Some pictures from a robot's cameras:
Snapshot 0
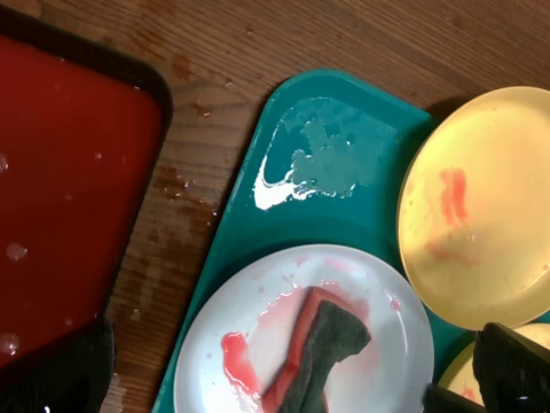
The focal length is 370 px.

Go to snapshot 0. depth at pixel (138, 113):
0.238m
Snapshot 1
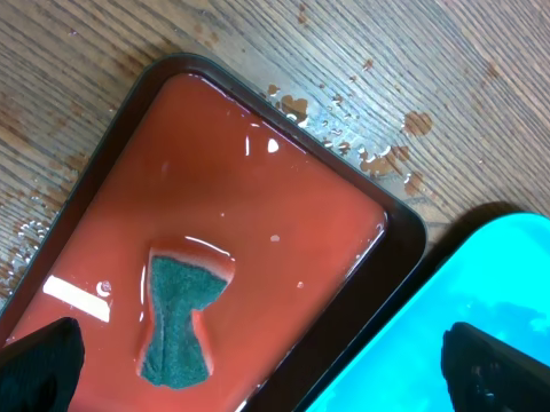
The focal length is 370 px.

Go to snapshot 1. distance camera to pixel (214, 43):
0.207m
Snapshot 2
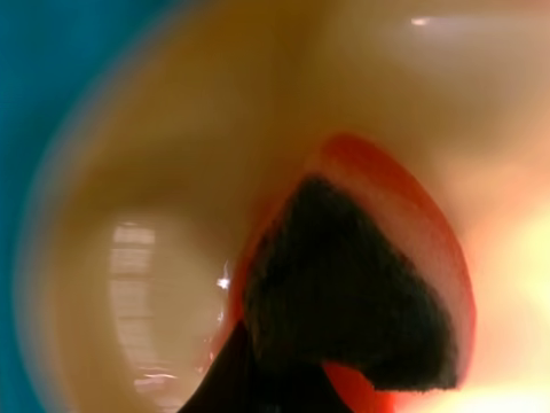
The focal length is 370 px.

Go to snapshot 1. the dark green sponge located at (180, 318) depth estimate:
0.228m
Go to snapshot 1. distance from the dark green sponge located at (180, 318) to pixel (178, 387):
0.051m
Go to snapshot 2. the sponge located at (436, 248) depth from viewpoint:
0.090m
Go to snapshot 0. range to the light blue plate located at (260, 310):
0.262m
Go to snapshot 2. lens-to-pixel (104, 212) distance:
0.097m
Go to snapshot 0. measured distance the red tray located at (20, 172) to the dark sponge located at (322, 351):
0.217m
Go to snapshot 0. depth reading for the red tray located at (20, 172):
0.227m
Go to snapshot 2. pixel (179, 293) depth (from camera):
0.102m
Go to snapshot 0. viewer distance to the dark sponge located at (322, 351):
0.246m
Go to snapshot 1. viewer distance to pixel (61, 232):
0.217m
